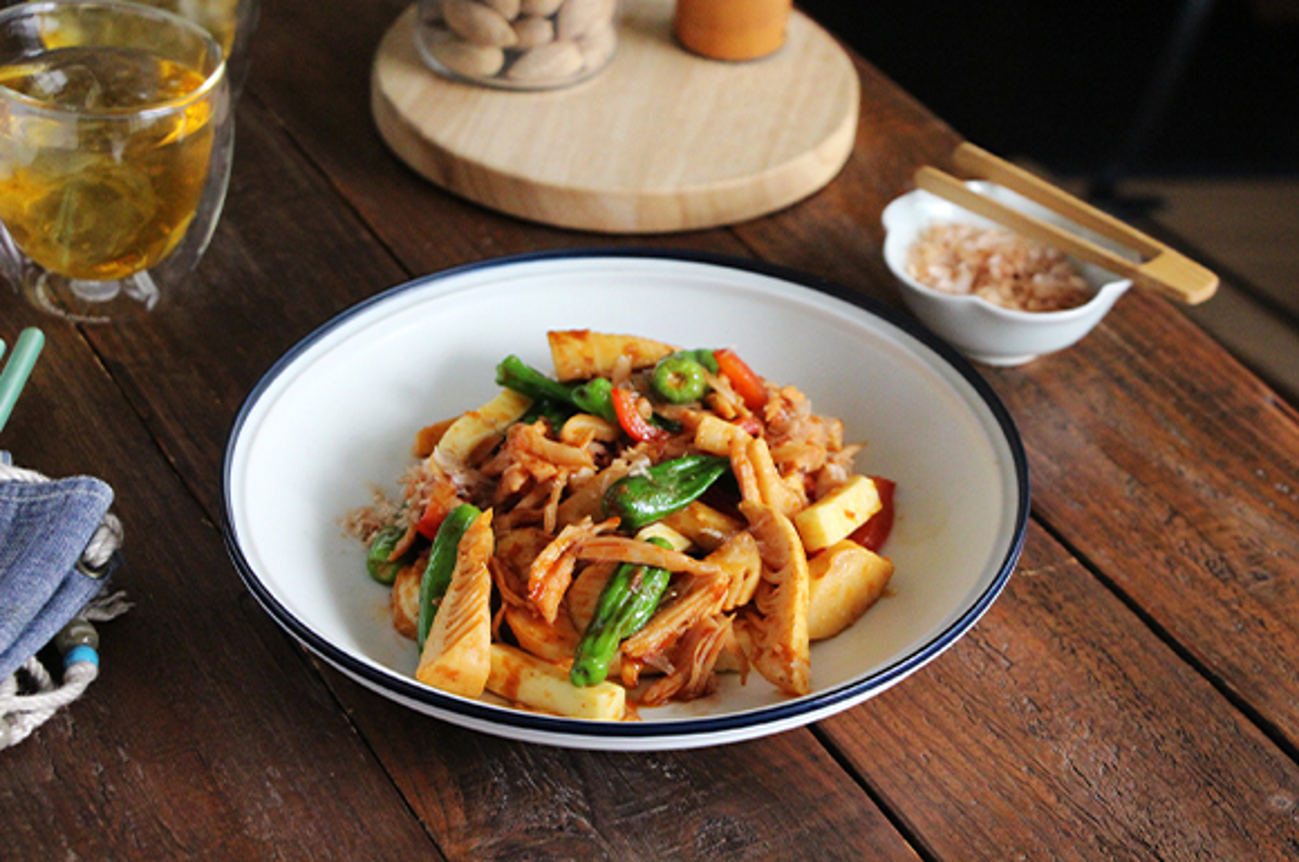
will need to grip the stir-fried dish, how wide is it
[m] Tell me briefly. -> The stir-fried dish has a width of 0.160 meters.
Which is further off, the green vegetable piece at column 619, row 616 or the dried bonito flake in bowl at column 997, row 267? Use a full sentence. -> Of the green vegetable piece at column 619, row 616 and the dried bonito flake in bowl at column 997, row 267, the one with the larger depth is the dried bonito flake in bowl.
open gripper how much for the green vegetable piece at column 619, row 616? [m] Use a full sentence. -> The breadth of the green vegetable piece at column 619, row 616 is about 0.015 meters.
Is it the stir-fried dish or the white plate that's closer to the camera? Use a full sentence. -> Comparing how far the stir-fried dish and the white plate are from the camera, the nearer is the stir-fried dish.
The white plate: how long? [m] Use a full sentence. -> The maximum extent of the white plate is roughly 0.262 meters.
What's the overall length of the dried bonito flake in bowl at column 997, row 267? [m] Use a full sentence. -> The real-world length of the dried bonito flake in bowl at column 997, row 267 comes to approximately 0.071 meters.
